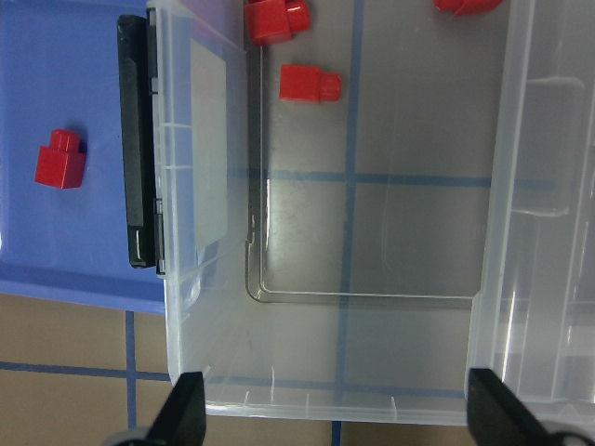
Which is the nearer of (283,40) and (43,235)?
(283,40)

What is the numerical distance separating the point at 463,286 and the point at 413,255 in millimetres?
63

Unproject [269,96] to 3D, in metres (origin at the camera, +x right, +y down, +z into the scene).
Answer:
(-0.031, -0.130, 0.437)

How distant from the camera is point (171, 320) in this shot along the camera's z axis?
0.306 metres

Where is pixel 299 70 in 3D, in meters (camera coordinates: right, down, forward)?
(0.000, -0.143, 0.398)

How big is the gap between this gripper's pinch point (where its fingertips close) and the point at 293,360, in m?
0.337

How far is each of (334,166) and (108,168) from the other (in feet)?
0.790

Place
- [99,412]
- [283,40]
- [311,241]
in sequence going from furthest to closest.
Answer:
[99,412], [311,241], [283,40]

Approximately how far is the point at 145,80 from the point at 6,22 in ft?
0.873

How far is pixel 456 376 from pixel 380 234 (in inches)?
7.16

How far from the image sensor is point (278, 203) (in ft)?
1.493

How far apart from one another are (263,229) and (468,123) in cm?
23.5

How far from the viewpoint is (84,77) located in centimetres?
44.8

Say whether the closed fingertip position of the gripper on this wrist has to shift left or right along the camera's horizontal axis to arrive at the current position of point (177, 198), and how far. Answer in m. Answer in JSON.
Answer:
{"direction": "left", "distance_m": 0.095}

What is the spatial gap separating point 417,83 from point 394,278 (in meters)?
0.202

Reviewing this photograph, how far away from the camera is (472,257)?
454 mm

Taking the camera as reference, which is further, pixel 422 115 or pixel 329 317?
pixel 329 317

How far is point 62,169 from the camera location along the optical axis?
434 millimetres

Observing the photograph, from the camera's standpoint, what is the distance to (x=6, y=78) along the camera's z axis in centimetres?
45.2

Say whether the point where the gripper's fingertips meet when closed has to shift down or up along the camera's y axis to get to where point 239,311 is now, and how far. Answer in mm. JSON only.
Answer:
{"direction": "down", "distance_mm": 35}

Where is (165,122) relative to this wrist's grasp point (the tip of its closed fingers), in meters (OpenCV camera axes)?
(-0.101, -0.125, 0.122)

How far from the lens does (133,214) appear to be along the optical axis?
315 mm

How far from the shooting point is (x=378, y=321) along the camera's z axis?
0.471 meters

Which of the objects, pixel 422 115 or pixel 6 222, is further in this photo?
pixel 6 222

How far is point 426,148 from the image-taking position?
438 mm

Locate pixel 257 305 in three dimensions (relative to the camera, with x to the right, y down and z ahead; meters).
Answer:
(-0.047, 0.089, 0.474)

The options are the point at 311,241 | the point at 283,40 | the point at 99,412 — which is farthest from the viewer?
the point at 99,412
